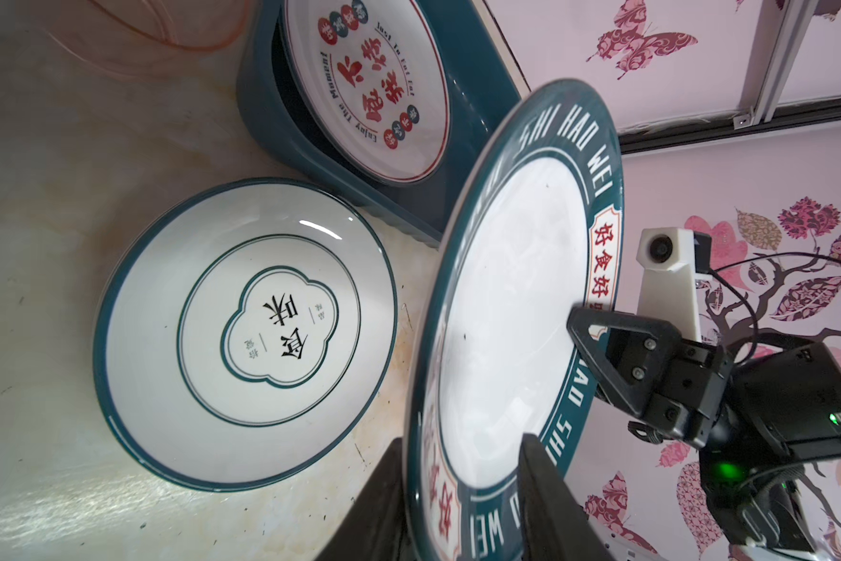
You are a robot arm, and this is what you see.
Which side of the photo is the white plate near (246, 323) on, left or right?
Answer:
left
Sorting the image centre and the white plate near (246, 323) by x descending, which comes first, the centre or the object?
Answer:
the centre
